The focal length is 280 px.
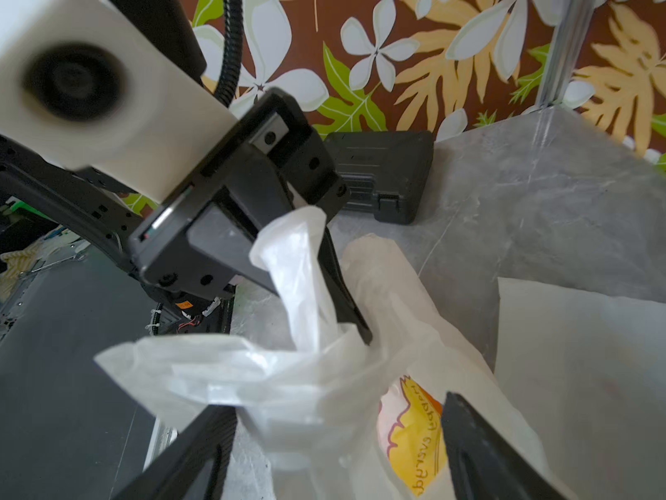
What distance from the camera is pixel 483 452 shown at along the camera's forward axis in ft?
0.23

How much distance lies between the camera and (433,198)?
516mm

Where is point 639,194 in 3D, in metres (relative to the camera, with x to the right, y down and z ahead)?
(0.457, -0.077, 0.410)

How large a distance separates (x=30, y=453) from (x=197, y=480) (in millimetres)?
572

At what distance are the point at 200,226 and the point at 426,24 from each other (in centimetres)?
58.9

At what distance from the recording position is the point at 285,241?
88mm

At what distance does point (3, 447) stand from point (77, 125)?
2.124 ft

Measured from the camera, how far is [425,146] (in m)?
0.52

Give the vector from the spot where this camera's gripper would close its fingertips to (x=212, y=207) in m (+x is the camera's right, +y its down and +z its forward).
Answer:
(-0.051, -0.067, 0.020)

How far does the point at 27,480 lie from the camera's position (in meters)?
0.39

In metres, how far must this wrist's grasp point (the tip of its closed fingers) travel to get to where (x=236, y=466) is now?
0.33

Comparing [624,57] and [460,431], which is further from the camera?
[624,57]

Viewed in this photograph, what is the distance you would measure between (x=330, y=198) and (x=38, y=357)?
0.69 meters

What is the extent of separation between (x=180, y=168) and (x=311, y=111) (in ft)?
1.74

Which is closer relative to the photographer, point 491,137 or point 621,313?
point 621,313

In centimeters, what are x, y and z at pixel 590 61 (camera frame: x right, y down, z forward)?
(49.1, -33.4, 52.5)

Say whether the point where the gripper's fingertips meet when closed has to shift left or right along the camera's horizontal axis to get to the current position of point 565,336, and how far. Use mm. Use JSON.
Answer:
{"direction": "right", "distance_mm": 264}

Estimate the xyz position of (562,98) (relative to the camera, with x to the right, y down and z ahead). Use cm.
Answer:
(50.0, -30.8, 60.3)

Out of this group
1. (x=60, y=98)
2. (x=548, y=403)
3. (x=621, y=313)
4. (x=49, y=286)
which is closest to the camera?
(x=60, y=98)

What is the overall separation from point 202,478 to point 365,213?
1.511ft

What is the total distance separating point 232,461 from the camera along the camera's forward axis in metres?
0.34

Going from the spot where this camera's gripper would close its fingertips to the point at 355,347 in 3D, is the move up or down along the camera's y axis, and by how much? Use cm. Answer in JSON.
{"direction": "up", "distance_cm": 2.1}

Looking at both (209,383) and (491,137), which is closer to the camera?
(209,383)

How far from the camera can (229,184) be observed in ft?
0.38

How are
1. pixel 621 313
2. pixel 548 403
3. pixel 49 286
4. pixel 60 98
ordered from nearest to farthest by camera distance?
pixel 60 98, pixel 548 403, pixel 621 313, pixel 49 286

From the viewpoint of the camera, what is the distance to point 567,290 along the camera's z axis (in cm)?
34.2

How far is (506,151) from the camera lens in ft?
1.76
